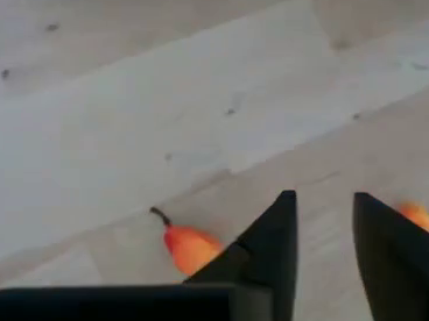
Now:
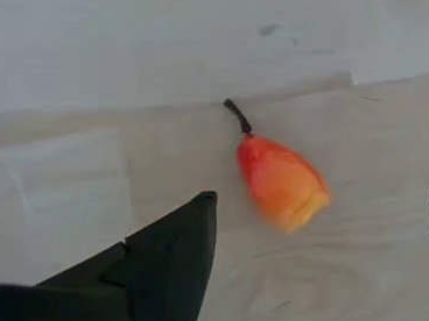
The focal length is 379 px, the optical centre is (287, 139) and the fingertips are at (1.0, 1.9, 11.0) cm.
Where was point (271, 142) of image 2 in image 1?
[182, 227]
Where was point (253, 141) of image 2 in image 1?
[172, 230]
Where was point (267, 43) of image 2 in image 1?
[168, 164]
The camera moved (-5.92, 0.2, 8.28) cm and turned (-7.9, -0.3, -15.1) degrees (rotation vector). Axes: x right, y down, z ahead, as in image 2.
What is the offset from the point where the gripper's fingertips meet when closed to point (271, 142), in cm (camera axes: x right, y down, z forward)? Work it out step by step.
In image 1: (182, 227)
Lens distortion: small
Without the rotation = (182, 227) rotated by (7.9, 0.3, 15.1) degrees = (174, 144)
Parallax in x = 174 − 271 = -97 px
Pixels from centre = 174 − 287 = -113 px
Depth = (focal length × move right − pixels from centre × move ahead) ÷ parallax = (379 × (-5.92) − (-113) × 8.28) ÷ (-97) = (-2243.68 − (-935.64)) ÷ (-97) = -1308.04 ÷ (-97) = 13.5 cm
Right of the camera = (x − centre x) × depth ÷ focal length = (271 − 287) × 13.5 ÷ 379 = -0.6 cm
Down from the camera = (y − centre y) × depth ÷ focal length = (142 − 139) × 13.5 ÷ 379 = 0.1 cm
Offset = (right, down, depth) − fingertips = (-0.6, 0.1, 13.5) − (1.0, 1.9, 11.0) = (-1.6, -1.8, 2.5) cm
If I closed now, would that point be between the fingertips? no
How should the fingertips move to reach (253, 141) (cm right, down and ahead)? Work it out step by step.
In image 1: (172, 230)
Lens distortion: small
Without the rotation = (172, 230) rotated by (7.9, 0.3, 15.1) degrees = (164, 145)
Parallax in x = 164 − 253 = -89 px
Pixels from centre = 164 − 287 = -123 px
Depth = (focal length × move right − pixels from centre × move ahead) ÷ parallax = (379 × (-5.92) − (-123) × 8.28) ÷ (-89) = (-2243.68 − (-1018.44)) ÷ (-89) = -1225.24 ÷ (-89) = 13.8 cm
Right of the camera = (x − centre x) × depth ÷ focal length = (253 − 287) × 13.8 ÷ 379 = -1.2 cm
Down from the camera = (y − centre y) × depth ÷ focal length = (141 − 139) × 13.8 ÷ 379 = 0.1 cm
Offset = (right, down, depth) − fingertips = (-1.2, 0.1, 13.8) − (1.0, 1.9, 11.0) = (-2.2, -1.8, 2.8) cm
If I closed now, would that point be between the fingertips? no
